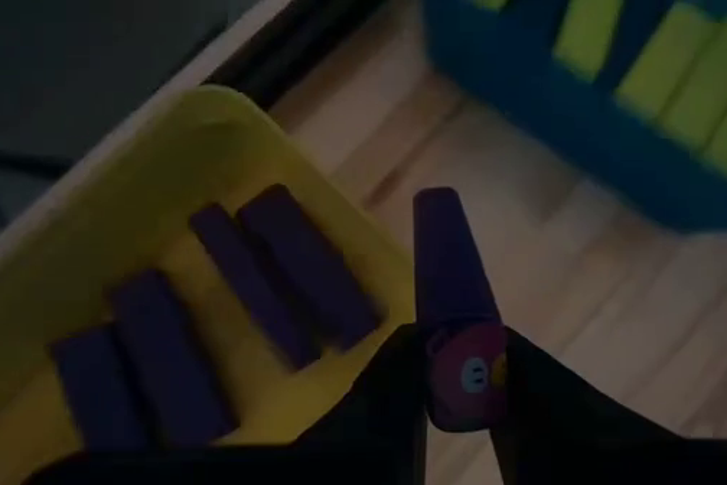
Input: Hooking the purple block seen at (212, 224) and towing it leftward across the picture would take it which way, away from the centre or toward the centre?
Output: away from the centre
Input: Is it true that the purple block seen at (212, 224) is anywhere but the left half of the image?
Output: no
